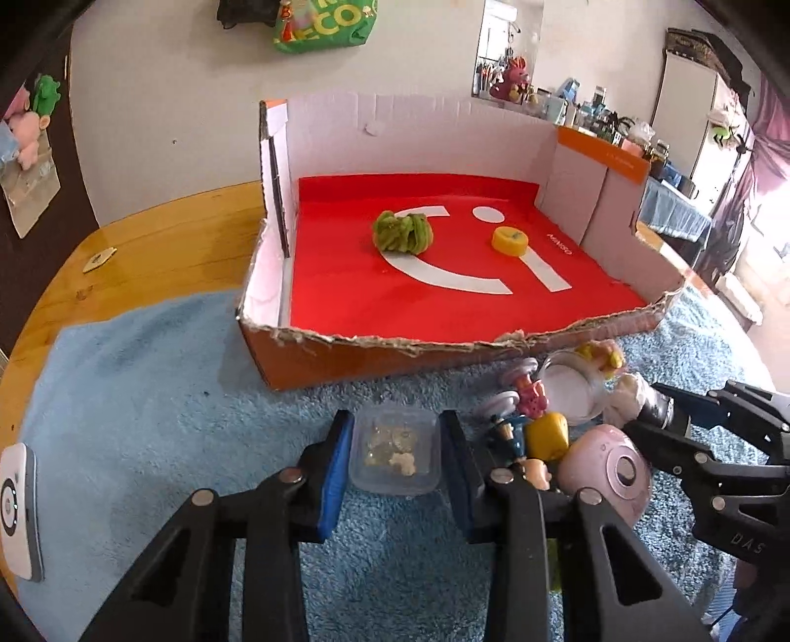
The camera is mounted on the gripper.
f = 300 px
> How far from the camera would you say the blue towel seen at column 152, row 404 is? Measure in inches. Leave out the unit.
4.6
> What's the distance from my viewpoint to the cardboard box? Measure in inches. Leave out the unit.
8.4
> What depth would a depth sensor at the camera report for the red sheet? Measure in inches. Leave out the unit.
6.8
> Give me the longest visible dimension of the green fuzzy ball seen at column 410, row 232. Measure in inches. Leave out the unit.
1.6
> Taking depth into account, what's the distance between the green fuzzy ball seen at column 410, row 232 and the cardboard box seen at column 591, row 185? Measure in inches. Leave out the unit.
7.6
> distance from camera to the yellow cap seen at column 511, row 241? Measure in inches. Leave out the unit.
8.4
